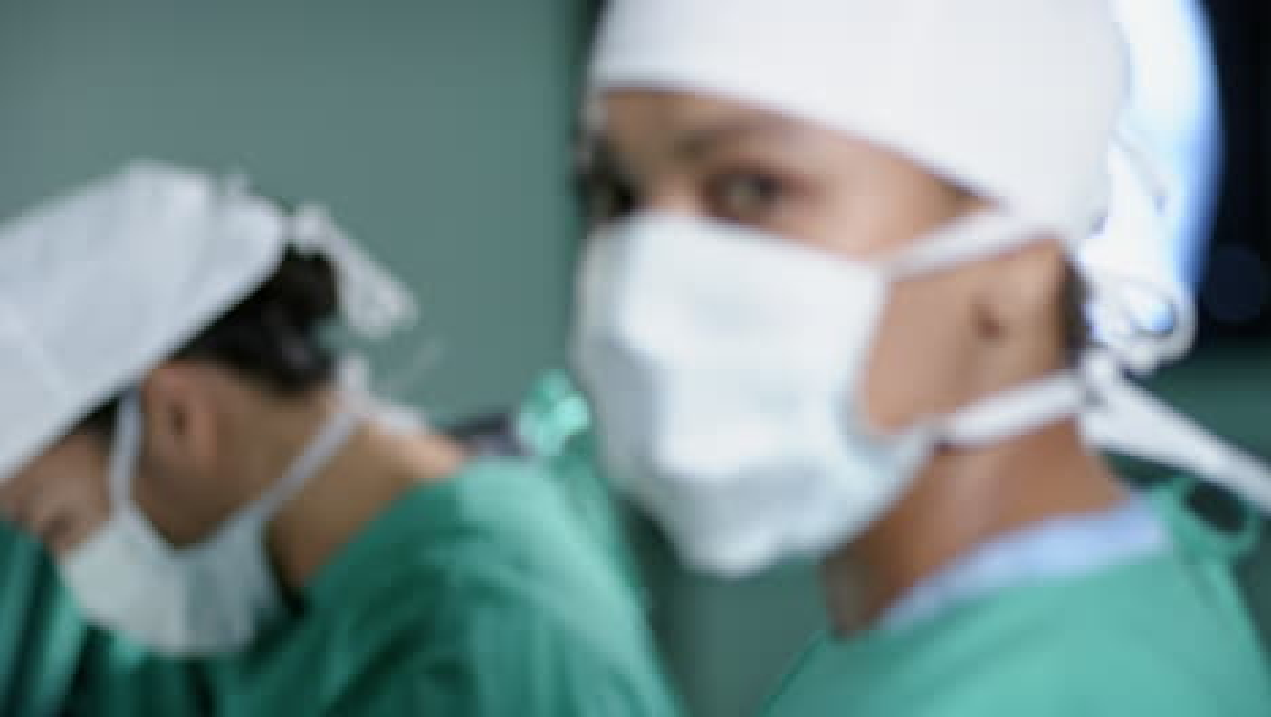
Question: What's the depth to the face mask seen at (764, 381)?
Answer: 981 mm

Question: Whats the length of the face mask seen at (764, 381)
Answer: 180 mm

